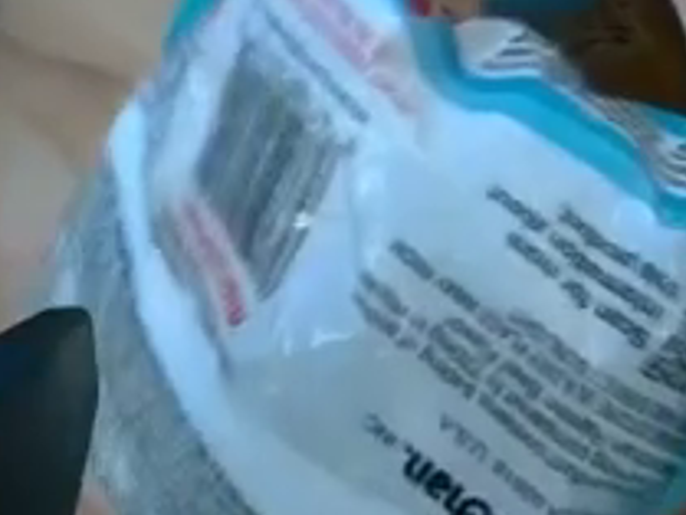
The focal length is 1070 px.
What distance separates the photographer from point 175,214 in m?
0.138

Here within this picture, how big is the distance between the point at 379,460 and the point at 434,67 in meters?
0.041

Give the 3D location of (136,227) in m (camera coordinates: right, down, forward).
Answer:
(-0.028, -0.004, 0.146)

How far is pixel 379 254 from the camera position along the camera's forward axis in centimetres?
10.9

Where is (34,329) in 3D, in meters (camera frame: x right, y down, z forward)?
(-0.028, 0.006, 0.100)

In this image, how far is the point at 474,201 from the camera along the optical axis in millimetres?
104

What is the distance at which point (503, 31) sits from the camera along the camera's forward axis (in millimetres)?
116

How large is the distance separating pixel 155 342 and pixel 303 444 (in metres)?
0.031

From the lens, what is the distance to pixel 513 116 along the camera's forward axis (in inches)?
4.18

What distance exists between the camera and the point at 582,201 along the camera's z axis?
0.333 feet

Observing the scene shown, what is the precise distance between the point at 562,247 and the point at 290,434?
36 mm

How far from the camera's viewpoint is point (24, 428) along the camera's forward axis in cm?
9.0

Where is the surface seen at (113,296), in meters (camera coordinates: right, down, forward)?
(-0.031, 0.005, 0.148)

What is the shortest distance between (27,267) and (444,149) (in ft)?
0.902

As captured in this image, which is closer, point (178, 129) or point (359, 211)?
point (359, 211)

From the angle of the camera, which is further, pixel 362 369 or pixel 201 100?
pixel 201 100

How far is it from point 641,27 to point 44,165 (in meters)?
0.259

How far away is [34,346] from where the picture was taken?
9.6 cm

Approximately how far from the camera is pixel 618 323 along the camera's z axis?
3.91 inches
